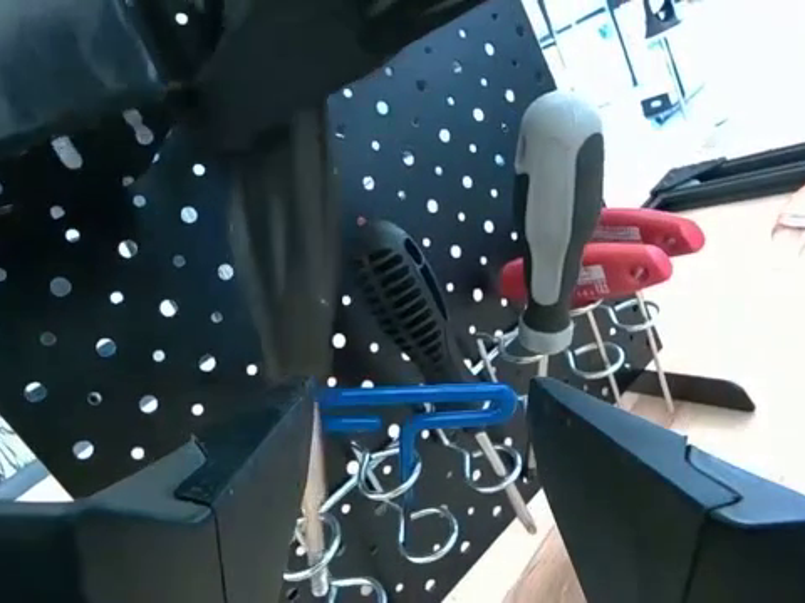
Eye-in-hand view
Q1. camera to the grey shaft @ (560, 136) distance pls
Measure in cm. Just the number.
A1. 17.3

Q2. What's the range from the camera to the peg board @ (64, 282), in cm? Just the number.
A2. 16.5

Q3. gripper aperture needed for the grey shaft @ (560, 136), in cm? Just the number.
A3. 2.7

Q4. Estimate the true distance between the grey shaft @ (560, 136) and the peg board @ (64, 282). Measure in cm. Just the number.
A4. 16.2

